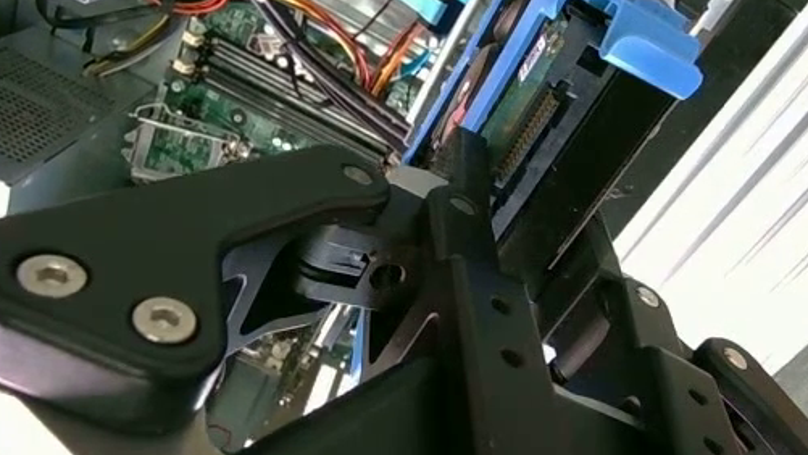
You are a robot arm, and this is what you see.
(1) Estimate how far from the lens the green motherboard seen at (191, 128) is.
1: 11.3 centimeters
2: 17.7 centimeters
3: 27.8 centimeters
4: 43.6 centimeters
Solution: 4
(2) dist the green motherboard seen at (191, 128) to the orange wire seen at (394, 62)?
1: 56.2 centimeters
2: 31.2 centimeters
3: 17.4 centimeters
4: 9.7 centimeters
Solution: 3
